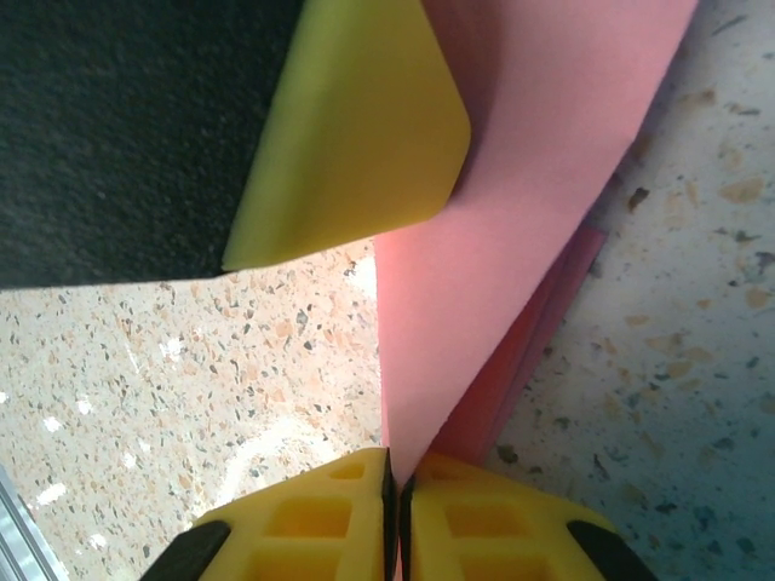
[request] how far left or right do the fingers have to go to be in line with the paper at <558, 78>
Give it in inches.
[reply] 0.9 in to the right.
